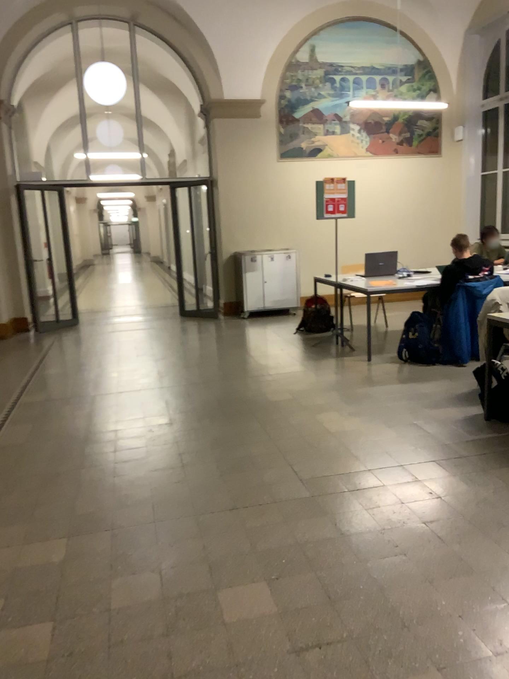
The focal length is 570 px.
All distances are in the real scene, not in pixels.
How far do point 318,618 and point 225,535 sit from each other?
2.20 ft

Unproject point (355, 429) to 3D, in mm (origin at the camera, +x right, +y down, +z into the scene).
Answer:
(677, 649, 3777)

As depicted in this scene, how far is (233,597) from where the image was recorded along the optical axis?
7.01 feet

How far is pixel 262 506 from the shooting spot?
2.81 m

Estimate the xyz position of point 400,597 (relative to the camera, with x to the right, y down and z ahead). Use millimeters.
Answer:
(538, 969, 2082)

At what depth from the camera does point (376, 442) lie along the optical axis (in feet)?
11.6

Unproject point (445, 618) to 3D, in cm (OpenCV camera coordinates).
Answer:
(66, 99, 197)

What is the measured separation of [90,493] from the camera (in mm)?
3047

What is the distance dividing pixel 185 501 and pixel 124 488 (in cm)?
40

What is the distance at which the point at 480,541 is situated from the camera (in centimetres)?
240

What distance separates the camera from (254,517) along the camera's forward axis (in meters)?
2.71

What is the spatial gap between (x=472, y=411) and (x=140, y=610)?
2.78 metres

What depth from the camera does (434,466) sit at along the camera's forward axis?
3.15 metres

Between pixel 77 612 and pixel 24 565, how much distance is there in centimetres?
46

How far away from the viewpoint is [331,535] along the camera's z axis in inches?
99.0

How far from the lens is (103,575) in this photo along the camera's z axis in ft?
7.60

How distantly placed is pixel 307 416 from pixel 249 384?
0.91 metres
